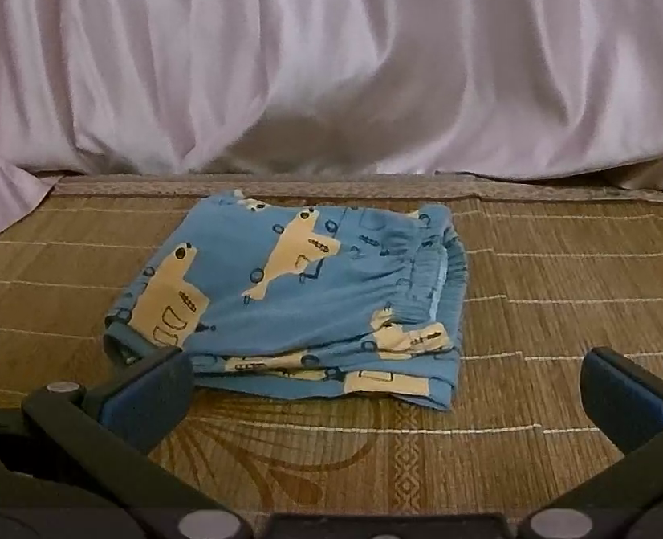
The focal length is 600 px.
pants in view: True.
